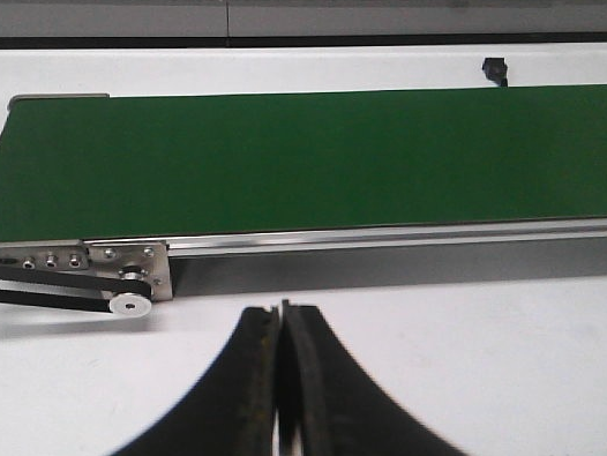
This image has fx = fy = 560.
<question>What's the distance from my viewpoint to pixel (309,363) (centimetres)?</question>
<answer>9.3</answer>
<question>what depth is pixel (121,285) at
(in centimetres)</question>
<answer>36.9</answer>
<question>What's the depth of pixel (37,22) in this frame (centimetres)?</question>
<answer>59.4</answer>
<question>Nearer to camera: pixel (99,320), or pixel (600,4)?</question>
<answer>pixel (99,320)</answer>
